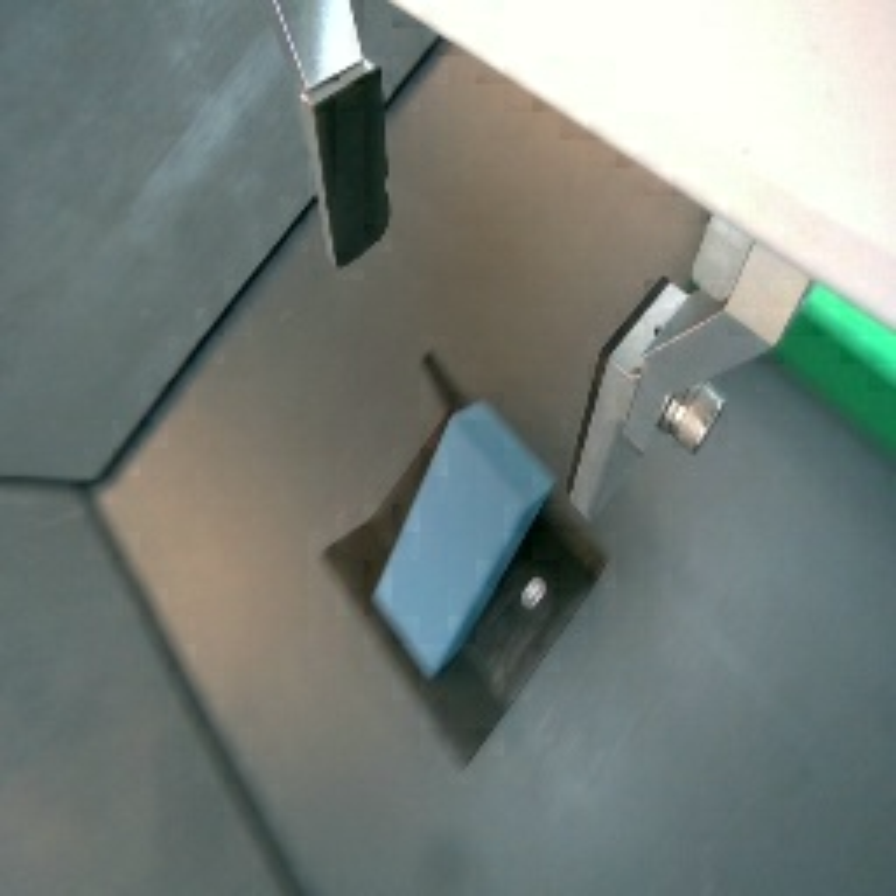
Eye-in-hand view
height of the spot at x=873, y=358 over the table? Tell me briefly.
The spot at x=873, y=358 is 4.7 cm above the table.
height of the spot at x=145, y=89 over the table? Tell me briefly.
Measured up from the table, the spot at x=145, y=89 is at 8.2 cm.
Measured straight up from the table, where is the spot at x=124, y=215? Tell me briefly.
The spot at x=124, y=215 is 6.0 cm above the table.
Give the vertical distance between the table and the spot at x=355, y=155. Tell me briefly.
Relative to the table, the height of the spot at x=355, y=155 is 21.5 cm.
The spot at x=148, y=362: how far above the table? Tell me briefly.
Relative to the table, the height of the spot at x=148, y=362 is 1.8 cm.
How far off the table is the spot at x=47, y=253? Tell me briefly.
Relative to the table, the height of the spot at x=47, y=253 is 7.2 cm.
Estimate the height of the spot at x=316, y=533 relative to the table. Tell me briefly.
Relative to the table, the height of the spot at x=316, y=533 is 0.0 cm.
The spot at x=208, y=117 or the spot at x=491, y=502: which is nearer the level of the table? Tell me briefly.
The one that's lower is the spot at x=208, y=117.
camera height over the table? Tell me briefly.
The camera is 33.5 cm above the table.
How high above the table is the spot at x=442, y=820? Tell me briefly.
Relative to the table, the height of the spot at x=442, y=820 is 0.0 cm.
